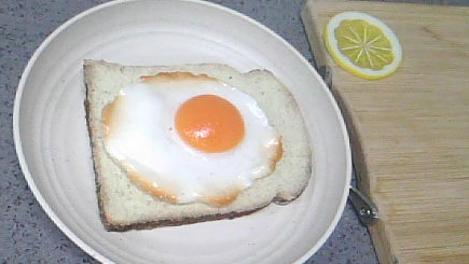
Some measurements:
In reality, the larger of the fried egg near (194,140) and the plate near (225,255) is the plate.
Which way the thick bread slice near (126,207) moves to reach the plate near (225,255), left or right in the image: right.
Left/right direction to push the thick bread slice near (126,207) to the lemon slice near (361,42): right.
